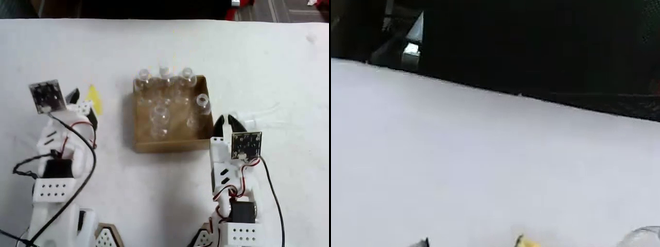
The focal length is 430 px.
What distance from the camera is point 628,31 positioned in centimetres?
55.2

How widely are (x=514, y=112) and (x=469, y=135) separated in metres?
0.06

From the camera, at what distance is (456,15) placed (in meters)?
0.59

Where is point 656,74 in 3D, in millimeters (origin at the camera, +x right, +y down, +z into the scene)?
(219, -65, 620)

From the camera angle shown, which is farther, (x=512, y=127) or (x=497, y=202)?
(x=512, y=127)

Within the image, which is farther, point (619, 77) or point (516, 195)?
point (619, 77)

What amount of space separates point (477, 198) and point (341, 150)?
0.384 feet

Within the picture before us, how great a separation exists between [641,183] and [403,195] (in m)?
0.21

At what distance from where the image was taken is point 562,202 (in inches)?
13.69

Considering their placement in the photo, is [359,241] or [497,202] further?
[497,202]

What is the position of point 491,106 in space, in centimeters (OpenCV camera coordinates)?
(-0.4, -1.7, 43.0)

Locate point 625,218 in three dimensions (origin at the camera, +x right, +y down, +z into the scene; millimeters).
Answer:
(103, 76, 347)

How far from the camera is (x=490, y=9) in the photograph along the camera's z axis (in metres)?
0.56

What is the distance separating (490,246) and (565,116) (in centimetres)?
18.6

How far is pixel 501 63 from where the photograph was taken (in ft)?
2.04

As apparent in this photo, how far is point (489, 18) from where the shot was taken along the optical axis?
0.58 meters

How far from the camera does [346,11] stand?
1.49 meters

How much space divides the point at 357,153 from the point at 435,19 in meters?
0.32

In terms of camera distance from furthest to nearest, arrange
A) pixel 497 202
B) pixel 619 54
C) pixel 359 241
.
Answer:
pixel 619 54, pixel 497 202, pixel 359 241

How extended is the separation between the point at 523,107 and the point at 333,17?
112.6 centimetres

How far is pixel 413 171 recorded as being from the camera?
340 millimetres

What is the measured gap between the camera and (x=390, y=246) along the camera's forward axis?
0.921 feet

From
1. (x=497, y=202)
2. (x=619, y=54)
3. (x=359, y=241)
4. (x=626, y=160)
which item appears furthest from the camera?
(x=619, y=54)
